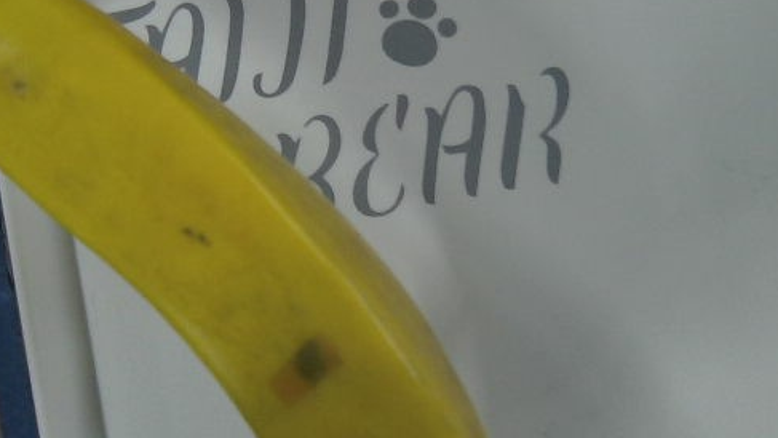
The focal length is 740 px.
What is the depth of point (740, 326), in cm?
18.4
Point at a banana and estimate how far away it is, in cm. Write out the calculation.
Position in the image: (138, 162)
Edges: (143, 296), (287, 164)
Size in the image = √((287 - 143)² + (296 - 164)²) = 195 px
Real size ≈ 2.8 cm
Depth = focal length · real size / size in the image = 740 · 2.8 / 195 = 10.6 cm
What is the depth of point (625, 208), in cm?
18.7
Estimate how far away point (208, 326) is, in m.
0.10
